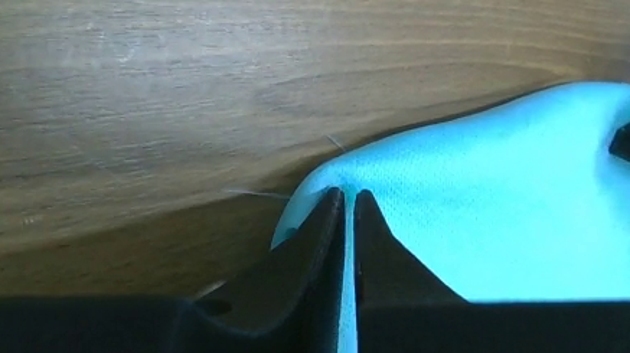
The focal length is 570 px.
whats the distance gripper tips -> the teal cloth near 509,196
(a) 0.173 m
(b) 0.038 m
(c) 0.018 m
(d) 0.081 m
d

